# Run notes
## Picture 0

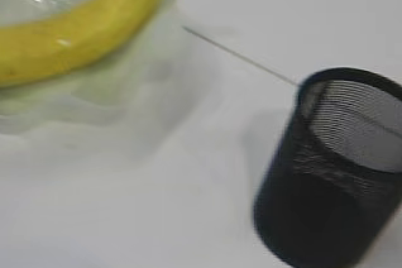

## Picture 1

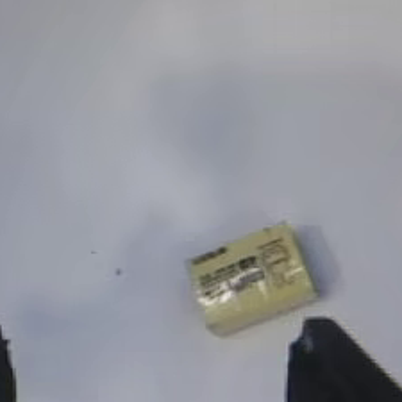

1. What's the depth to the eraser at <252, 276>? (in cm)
24.6 cm
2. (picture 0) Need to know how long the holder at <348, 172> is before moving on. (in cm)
12.7 cm
